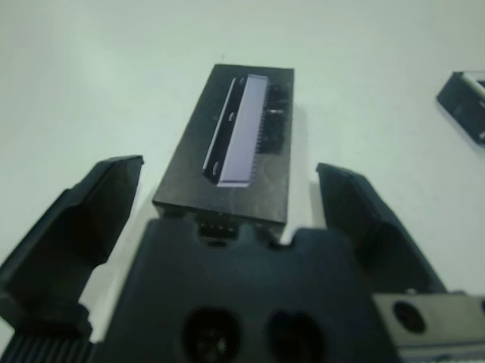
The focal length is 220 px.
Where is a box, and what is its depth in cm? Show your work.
Pixel: (226, 179)
Endpoints: (176, 149), (289, 156)
Size in the image = √((289 - 176)² + (156 - 149)²) = 113 px
Actual size ≈ 4.9 cm
Depth = focal length · actual size / size in the image = 220 · 4.9 / 113 = 9.5 cm
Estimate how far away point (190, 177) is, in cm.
9.0
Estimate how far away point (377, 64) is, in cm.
18.5
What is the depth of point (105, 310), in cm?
8.6
